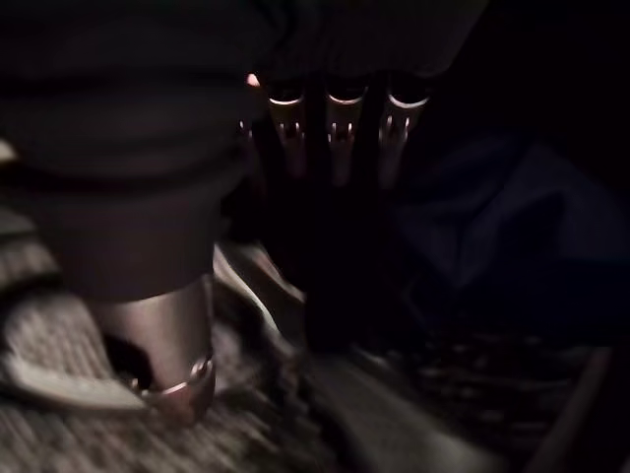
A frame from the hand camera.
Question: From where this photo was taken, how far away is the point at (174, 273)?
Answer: 2.6 inches

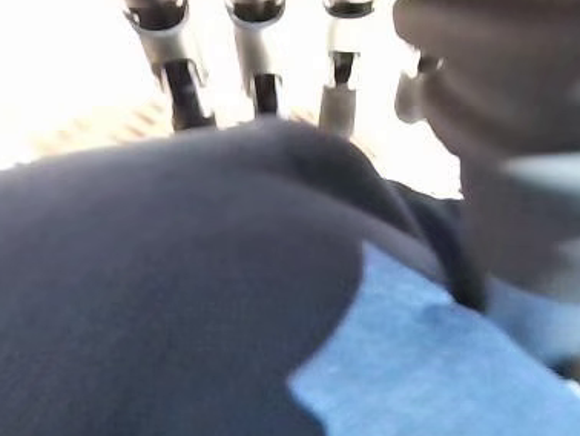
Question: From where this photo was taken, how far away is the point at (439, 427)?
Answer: 2.1 inches

